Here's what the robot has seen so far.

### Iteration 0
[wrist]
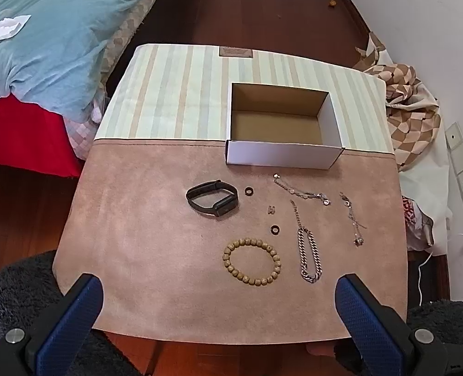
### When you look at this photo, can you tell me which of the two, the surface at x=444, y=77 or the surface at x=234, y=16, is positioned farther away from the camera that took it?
The surface at x=234, y=16.

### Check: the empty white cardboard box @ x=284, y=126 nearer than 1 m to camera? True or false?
True.


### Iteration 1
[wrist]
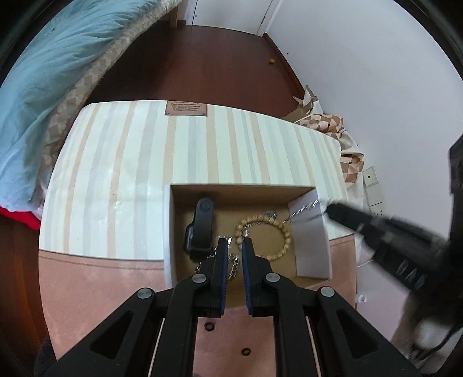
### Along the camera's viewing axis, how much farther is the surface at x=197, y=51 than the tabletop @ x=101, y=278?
0.890 m.

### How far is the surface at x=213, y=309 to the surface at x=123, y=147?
0.262 m.

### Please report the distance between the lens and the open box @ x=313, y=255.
0.205 m.


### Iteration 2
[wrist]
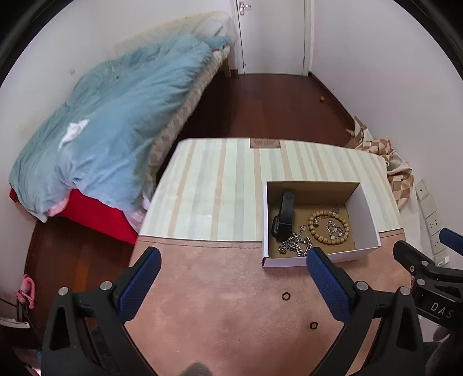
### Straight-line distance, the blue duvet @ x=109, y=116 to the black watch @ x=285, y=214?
0.451 m.


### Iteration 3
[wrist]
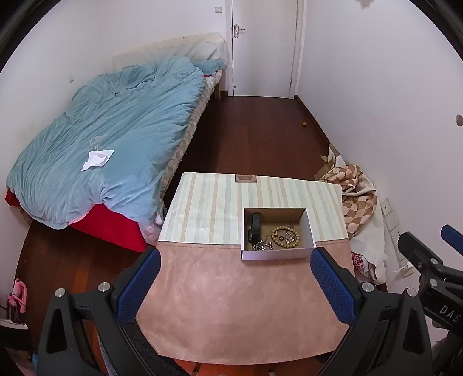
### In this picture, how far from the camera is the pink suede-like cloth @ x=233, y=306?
0.366 m.

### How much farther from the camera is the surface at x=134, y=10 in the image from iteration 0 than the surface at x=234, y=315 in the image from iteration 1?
0.469 m.

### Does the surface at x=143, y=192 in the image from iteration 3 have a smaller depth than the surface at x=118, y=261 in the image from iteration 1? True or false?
False.

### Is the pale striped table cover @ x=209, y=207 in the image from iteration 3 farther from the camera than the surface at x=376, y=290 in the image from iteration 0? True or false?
True.

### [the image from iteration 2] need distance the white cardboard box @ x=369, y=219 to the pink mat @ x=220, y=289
0.262 m.

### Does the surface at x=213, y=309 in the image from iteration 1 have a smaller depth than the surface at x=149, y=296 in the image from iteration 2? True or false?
True.

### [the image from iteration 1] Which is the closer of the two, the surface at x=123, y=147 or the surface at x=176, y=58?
The surface at x=123, y=147.

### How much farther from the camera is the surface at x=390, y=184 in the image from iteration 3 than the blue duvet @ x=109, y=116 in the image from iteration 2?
0.374 m.

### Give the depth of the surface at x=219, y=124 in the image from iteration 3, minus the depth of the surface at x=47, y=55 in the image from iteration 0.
1.354 m.

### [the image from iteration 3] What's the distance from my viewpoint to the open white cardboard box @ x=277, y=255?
0.414 m.

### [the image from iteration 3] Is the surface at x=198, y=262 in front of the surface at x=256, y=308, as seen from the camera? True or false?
False.

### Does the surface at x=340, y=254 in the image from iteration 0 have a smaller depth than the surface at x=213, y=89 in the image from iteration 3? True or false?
True.

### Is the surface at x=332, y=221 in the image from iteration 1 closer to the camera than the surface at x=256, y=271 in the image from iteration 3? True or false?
True.

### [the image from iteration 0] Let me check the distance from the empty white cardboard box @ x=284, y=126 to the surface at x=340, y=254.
0.242 m.

